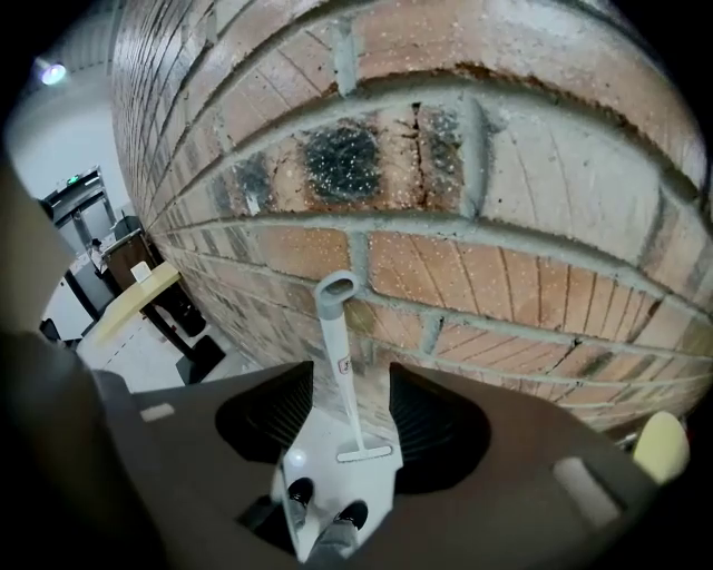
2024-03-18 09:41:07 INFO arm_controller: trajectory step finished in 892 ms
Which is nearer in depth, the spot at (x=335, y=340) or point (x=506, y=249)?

point (x=506, y=249)

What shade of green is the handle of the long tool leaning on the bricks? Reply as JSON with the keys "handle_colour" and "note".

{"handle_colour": "white and grey", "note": "The handle is not green; it is white with a grey grip at the top."}

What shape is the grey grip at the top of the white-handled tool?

A rounded loop

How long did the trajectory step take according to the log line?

The trajectory step took 892 ms.

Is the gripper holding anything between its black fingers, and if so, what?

Nothing, its fingers look open

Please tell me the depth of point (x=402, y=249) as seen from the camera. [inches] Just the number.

3.7

